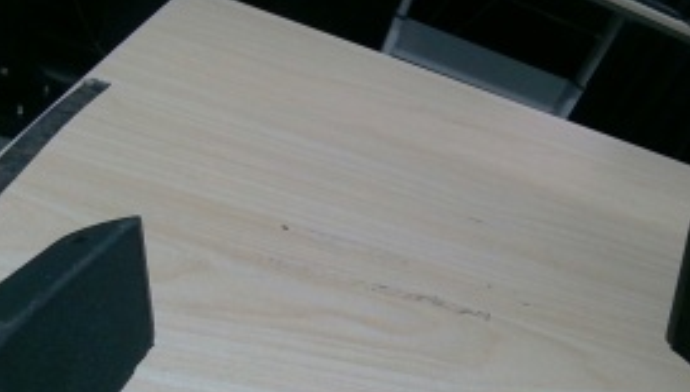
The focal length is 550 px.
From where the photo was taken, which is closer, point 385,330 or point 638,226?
point 385,330

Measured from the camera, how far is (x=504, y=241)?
303 millimetres

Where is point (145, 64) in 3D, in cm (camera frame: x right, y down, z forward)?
(-12.0, -7.9, 33.2)

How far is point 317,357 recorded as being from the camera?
0.192 metres

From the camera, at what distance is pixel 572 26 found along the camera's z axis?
6.908 ft

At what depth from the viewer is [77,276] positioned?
0.070m

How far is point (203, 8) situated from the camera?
0.452 meters

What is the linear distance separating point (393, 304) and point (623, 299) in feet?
0.492

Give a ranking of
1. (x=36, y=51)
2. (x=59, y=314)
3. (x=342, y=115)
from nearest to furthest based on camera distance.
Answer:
(x=59, y=314) → (x=342, y=115) → (x=36, y=51)

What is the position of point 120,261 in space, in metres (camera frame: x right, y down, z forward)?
(-0.033, 0.010, 0.081)

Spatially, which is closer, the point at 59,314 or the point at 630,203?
the point at 59,314

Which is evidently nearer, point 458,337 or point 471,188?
point 458,337

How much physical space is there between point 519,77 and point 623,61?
0.567m

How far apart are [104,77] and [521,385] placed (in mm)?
262

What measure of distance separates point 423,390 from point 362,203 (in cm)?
11.3

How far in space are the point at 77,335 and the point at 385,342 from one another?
15.2 cm

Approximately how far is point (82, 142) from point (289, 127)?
11.8cm

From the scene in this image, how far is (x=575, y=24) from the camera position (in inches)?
83.07

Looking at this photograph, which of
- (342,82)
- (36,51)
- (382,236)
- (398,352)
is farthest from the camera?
(36,51)

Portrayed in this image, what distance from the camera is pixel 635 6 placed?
158.8cm

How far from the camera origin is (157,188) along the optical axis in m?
0.239

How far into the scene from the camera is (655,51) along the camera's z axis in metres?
2.144

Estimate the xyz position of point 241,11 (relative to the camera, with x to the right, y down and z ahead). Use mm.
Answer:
(-90, -161, 481)
